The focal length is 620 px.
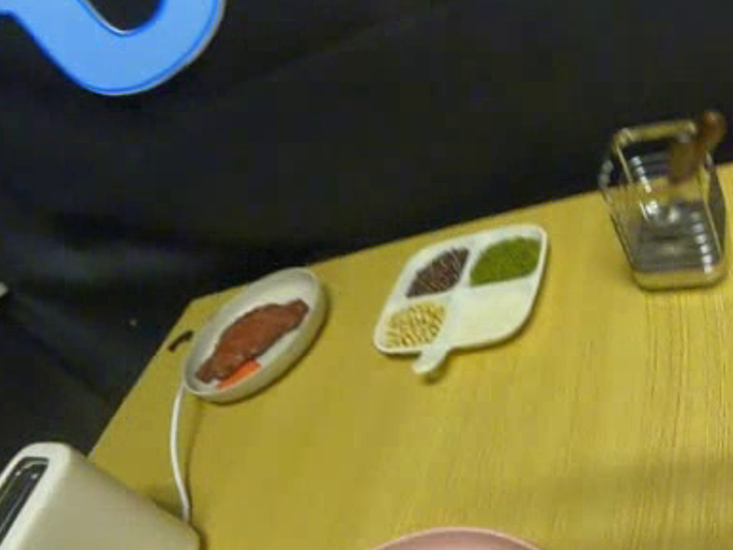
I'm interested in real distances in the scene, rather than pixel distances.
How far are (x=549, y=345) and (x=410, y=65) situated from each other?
1.149ft

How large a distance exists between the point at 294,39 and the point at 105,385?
865 millimetres

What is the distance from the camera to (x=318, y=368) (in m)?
0.62

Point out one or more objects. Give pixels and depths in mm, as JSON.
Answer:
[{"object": "metal holder", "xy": [665, 204], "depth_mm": 396}]

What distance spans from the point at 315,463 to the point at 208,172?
18.92 inches

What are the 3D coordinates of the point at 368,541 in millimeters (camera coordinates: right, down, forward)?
(0, 209, 394)

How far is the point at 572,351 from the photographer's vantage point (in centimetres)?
44.4

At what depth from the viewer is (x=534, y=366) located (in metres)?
0.45

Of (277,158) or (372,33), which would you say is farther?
(277,158)

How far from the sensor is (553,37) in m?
0.53

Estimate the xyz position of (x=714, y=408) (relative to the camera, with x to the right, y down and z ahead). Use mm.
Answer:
(211, 86, 328)

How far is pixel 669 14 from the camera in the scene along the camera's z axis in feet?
1.53

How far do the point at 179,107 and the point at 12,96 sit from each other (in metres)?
0.30

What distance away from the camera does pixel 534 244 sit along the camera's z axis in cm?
56.9

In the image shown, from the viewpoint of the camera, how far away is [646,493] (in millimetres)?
307

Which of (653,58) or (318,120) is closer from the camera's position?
(653,58)

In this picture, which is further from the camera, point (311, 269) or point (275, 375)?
point (311, 269)

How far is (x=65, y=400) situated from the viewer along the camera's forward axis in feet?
3.56
